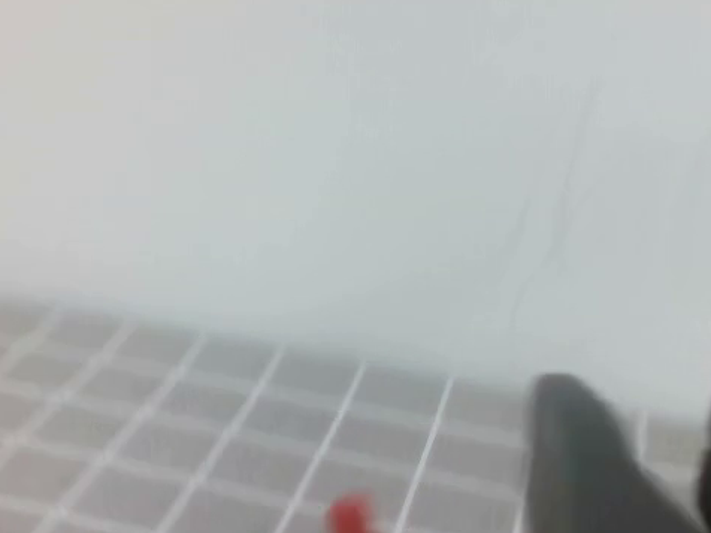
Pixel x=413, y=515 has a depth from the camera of 41.1cm.
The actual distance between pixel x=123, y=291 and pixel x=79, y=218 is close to 5.3cm.
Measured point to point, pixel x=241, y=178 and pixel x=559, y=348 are 19.6cm apart.
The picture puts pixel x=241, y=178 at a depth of 49.8cm.
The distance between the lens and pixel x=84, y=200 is 53.5cm.
